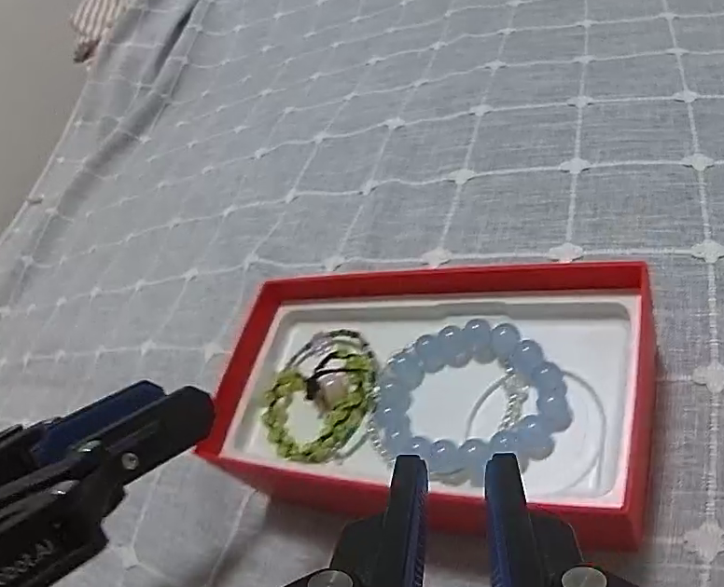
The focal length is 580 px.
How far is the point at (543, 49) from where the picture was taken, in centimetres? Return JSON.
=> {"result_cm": 42.8}
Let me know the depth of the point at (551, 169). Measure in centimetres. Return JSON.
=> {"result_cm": 32.5}
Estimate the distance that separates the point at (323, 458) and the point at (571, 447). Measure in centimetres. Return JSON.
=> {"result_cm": 10.0}
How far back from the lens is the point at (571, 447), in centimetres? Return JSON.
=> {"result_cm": 18.2}
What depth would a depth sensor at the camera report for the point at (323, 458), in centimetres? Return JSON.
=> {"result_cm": 22.8}
